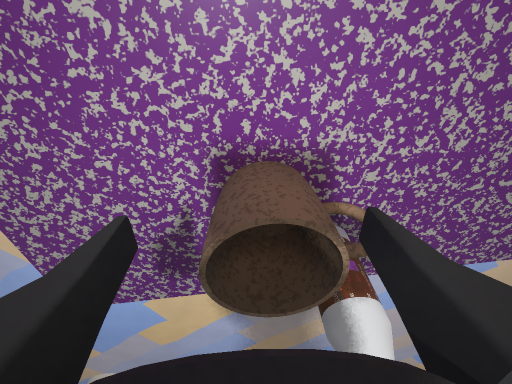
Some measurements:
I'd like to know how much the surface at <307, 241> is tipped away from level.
84 deg
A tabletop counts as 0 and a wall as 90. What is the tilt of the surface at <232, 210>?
87 deg
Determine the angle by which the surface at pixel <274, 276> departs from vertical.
4 deg
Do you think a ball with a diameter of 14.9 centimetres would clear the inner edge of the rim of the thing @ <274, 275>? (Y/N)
N
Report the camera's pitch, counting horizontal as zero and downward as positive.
56 deg
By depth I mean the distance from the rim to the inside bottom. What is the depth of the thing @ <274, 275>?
7.2 centimetres
